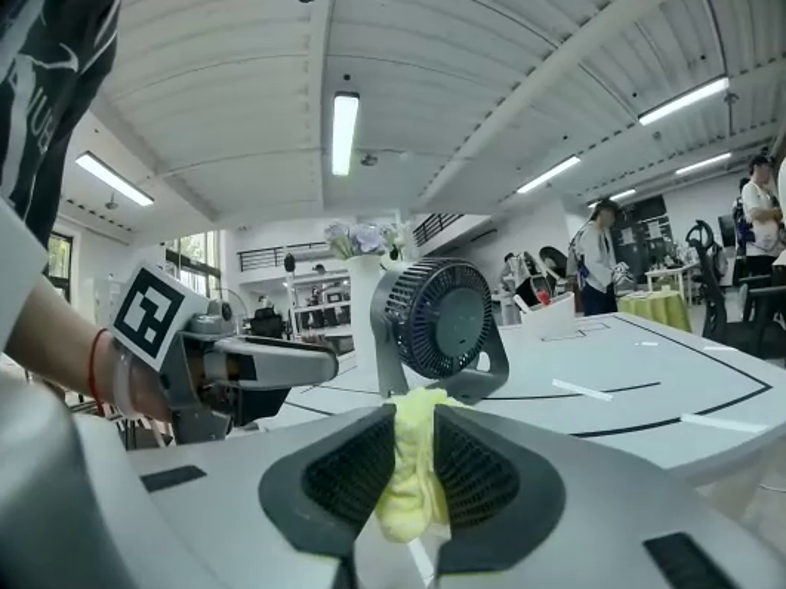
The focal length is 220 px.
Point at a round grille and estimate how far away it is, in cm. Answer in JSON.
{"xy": [437, 308], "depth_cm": 23.6}
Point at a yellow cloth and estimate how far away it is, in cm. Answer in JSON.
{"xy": [412, 503], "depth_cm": 8.7}
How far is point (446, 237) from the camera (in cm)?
492.2
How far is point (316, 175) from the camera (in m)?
2.64
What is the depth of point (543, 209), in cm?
428.5
